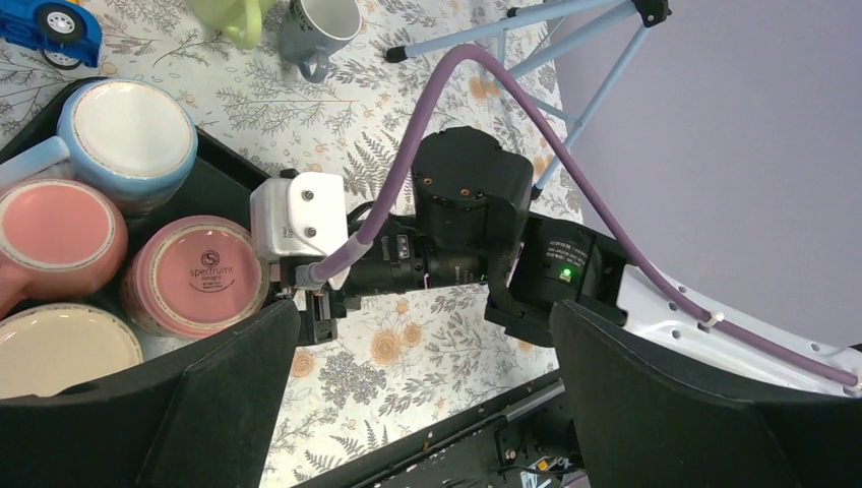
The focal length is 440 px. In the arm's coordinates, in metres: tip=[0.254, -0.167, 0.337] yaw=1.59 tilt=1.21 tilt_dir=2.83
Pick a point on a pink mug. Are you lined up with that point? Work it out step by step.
Pink mug: pixel (64, 236)
Going straight down, the gripper lands at: (195, 329)
Gap right in the image: about -0.101 m
Gap up in the image: about 0.050 m
Image right, in the arm's axes = (cos(yaw), sin(yaw)) = (cos(1.59), sin(1.59)) = (-0.019, 1.000)
Image up, in the arm's axes = (-sin(yaw), cos(yaw)) = (-1.000, -0.019)
Move = gap right * image right + gap up * image up = -0.101 * (-0.019, 1.000) + 0.050 * (-1.000, -0.019) = (-0.048, -0.102) m
New position = tip + move = (0.254, -0.167) + (-0.048, -0.102) = (0.206, -0.269) m
Distance to move = sqrt((-0.048)^2 + (-0.102)^2) = 0.113 m
Lined up (within 0.02 m)? 0.113 >= 0.02, so no
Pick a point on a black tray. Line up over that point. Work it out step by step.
Black tray: pixel (213, 193)
Going straight down, the gripper lands at: (195, 329)
Gap right in the image: about 0.001 m
Gap up in the image: about 0.128 m
Image right, in the arm's axes = (cos(yaw), sin(yaw)) = (cos(1.59), sin(1.59)) = (-0.019, 1.000)
Image up, in the arm's axes = (-sin(yaw), cos(yaw)) = (-1.000, -0.019)
Move = gap right * image right + gap up * image up = 0.001 * (-0.019, 1.000) + 0.128 * (-1.000, -0.019) = (-0.128, -0.001) m
New position = tip + move = (0.254, -0.167) + (-0.128, -0.001) = (0.126, -0.168) m
Distance to move = sqrt((-0.128)^2 + (-0.001)^2) = 0.128 m
Lined up already (within 0.02 m)? 0.128 >= 0.02, so no
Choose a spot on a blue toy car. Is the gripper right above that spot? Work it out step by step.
Blue toy car: pixel (49, 25)
Going straight down, the gripper lands at: (195, 329)
Gap right in the image: about -0.131 m
Gap up in the image: about 0.210 m
Image right, in the arm's axes = (cos(yaw), sin(yaw)) = (cos(1.59), sin(1.59)) = (-0.019, 1.000)
Image up, in the arm's axes = (-sin(yaw), cos(yaw)) = (-1.000, -0.019)
Move = gap right * image right + gap up * image up = -0.131 * (-0.019, 1.000) + 0.210 * (-1.000, -0.019) = (-0.208, -0.135) m
New position = tip + move = (0.254, -0.167) + (-0.208, -0.135) = (0.046, -0.302) m
Distance to move = sqrt((-0.208)^2 + (-0.135)^2) = 0.248 m
Lined up (within 0.02 m)? 0.248 >= 0.02, so no
